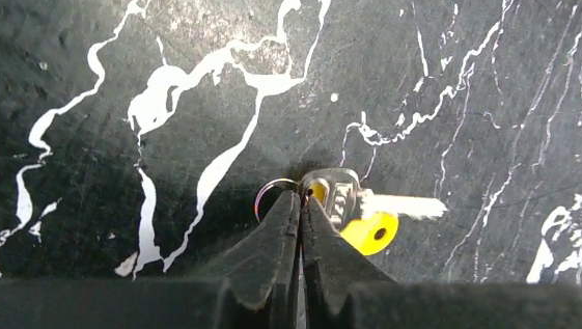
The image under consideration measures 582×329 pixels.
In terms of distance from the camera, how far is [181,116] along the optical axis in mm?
129

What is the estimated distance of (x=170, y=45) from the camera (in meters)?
0.123

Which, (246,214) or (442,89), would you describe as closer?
(246,214)

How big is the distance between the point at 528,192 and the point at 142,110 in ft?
0.613

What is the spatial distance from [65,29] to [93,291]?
0.315 feet

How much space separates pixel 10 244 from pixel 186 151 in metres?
0.050

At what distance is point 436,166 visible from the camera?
183 millimetres

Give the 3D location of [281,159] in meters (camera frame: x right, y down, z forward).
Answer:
(-0.003, -0.002, 0.148)

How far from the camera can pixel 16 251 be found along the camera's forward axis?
118 millimetres

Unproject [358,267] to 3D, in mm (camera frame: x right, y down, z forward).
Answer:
(13, 20, 86)

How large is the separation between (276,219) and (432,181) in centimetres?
9.0

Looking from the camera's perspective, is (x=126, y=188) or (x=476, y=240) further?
(x=476, y=240)

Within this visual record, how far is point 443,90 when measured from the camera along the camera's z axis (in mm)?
174

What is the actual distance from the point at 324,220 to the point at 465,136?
0.098m

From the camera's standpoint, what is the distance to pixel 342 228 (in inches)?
6.20

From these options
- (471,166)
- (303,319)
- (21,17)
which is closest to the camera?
(21,17)

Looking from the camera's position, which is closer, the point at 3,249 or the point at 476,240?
the point at 3,249

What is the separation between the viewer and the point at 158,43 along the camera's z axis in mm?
121

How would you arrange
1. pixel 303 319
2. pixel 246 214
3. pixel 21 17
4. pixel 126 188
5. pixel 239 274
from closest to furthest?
pixel 239 274 → pixel 21 17 → pixel 126 188 → pixel 246 214 → pixel 303 319

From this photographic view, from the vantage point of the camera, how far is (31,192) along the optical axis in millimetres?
116

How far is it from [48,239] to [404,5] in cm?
13.3

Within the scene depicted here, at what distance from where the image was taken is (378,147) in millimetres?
166

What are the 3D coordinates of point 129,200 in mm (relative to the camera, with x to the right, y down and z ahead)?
(-46, 10, 128)
